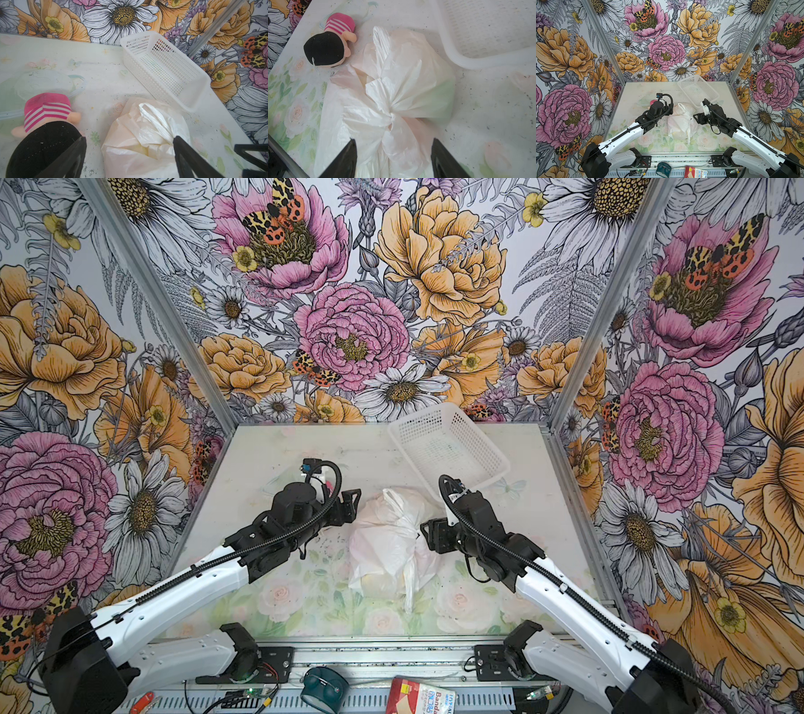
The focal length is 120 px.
How would you describe where the plush doll at (329, 47) is, relative to the fingers, on all three gripper axes, in inches?
left: 6.4 inches / up: 0.5 inches / forward: 9.9 inches
